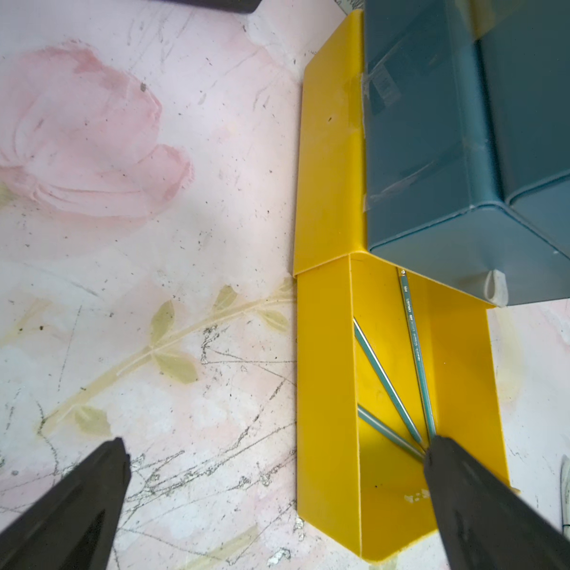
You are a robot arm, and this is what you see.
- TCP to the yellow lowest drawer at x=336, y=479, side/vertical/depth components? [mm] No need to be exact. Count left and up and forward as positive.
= [-35, -100, 58]
